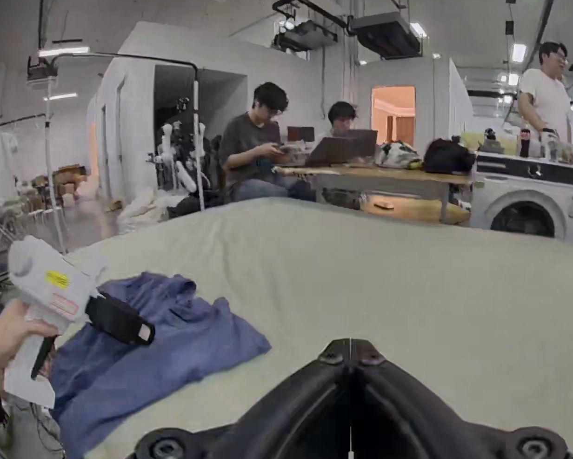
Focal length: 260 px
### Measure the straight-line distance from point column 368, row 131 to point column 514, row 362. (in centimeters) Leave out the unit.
150

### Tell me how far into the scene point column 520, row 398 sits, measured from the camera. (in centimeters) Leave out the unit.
18

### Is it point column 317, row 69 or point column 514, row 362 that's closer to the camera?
point column 514, row 362

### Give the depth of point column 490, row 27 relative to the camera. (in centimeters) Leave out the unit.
447

